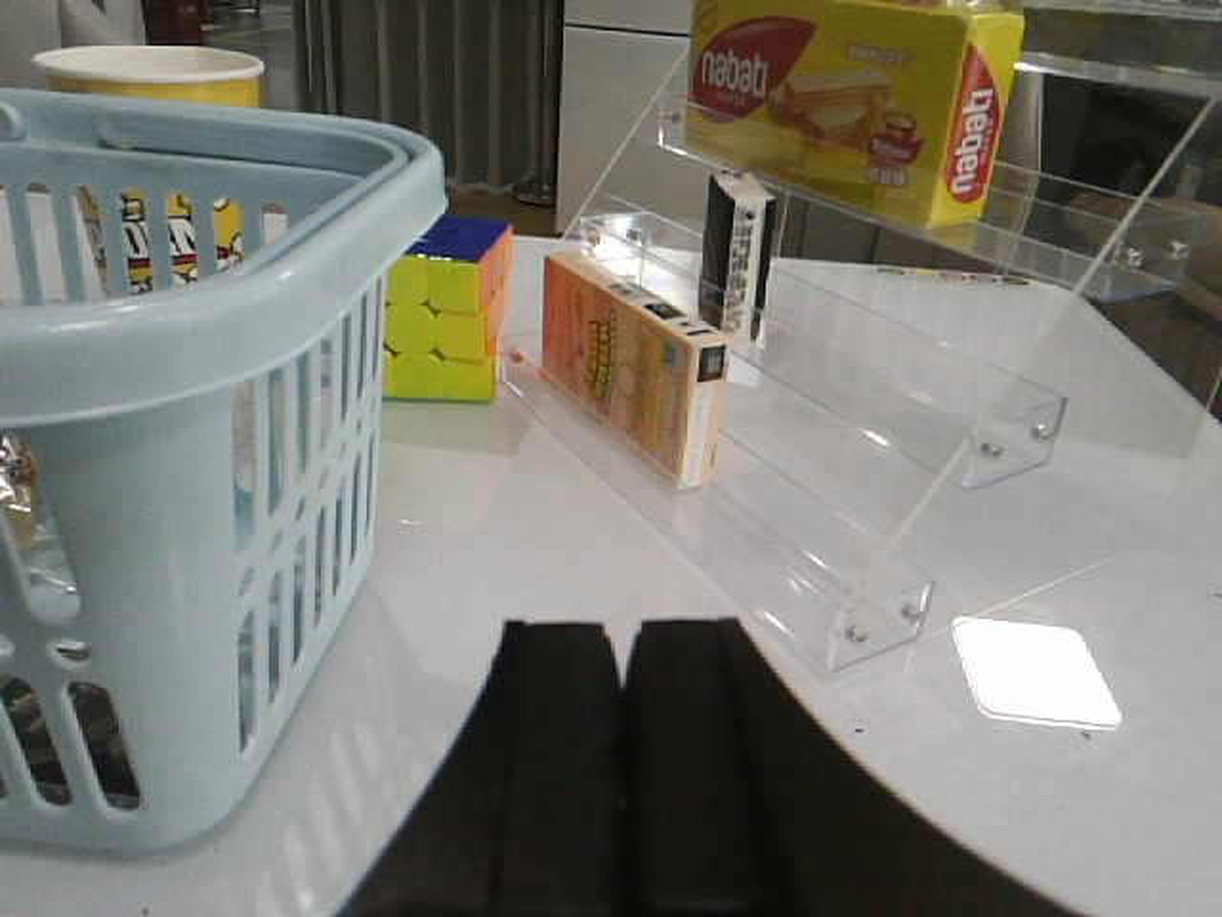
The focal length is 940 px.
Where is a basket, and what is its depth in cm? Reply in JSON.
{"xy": [193, 419], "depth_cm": 20.6}
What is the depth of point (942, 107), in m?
0.412
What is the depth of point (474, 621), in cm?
39.6
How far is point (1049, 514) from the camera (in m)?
0.504
